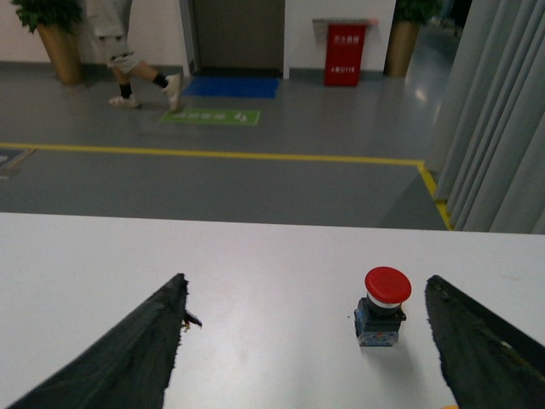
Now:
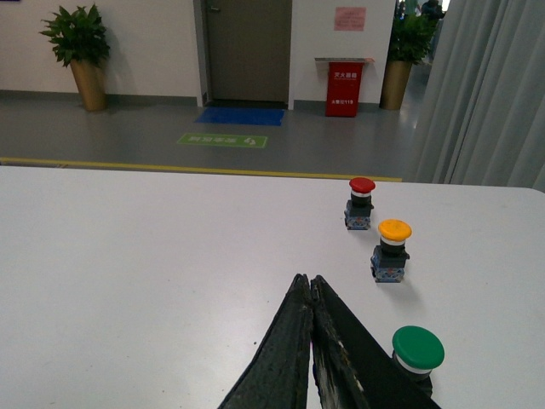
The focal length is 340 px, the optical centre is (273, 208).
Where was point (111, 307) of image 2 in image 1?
out of view
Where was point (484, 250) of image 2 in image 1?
out of view
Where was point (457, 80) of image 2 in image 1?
[484, 51]
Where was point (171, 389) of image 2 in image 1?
out of view
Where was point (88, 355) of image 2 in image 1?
out of view
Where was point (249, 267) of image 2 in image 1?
out of view
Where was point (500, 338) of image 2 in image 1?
out of view
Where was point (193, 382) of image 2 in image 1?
out of view
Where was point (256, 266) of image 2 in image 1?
out of view
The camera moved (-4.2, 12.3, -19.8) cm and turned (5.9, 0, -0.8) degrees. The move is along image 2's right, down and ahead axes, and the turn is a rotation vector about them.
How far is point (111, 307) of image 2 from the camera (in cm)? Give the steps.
Match in image 1: out of view, so can't triangulate
Estimated depth ≈ 38.2 cm
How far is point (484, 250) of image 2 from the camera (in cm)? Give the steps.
Match in image 1: out of view, so can't triangulate
Estimated depth ≈ 48.0 cm
